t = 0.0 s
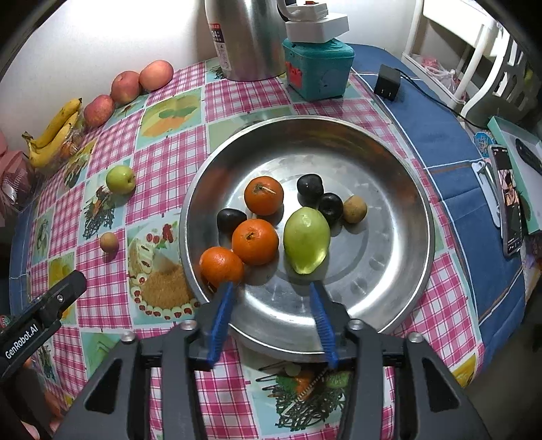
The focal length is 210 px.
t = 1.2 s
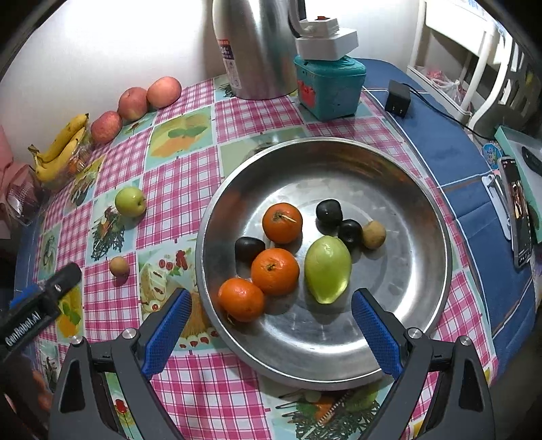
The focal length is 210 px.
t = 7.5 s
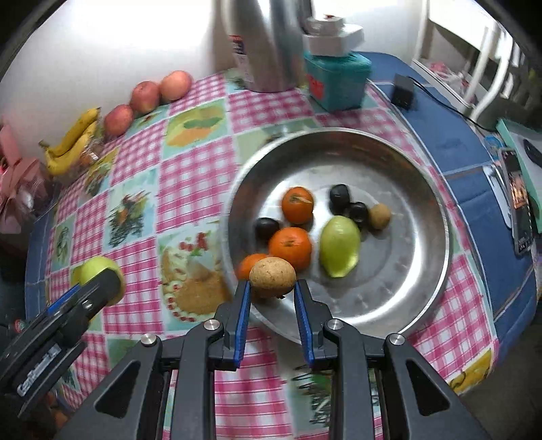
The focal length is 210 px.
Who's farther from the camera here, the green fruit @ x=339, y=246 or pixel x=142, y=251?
pixel x=142, y=251
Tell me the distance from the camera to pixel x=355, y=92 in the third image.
9 inches
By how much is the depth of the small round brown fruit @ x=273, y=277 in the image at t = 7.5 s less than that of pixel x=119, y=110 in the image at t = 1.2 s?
7 inches
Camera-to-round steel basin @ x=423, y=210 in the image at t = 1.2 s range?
6 inches
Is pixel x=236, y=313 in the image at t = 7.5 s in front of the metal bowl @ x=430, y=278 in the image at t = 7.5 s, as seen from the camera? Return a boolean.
true
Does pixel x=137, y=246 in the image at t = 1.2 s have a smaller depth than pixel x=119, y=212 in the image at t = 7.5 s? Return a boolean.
true
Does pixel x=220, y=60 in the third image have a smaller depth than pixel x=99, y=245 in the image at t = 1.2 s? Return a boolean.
false
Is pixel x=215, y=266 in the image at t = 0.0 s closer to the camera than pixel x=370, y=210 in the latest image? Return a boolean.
true
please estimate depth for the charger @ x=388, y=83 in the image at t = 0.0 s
9 inches
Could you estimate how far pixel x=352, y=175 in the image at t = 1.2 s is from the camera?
8 inches
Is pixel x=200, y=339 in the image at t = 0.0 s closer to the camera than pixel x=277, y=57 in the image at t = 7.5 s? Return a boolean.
true
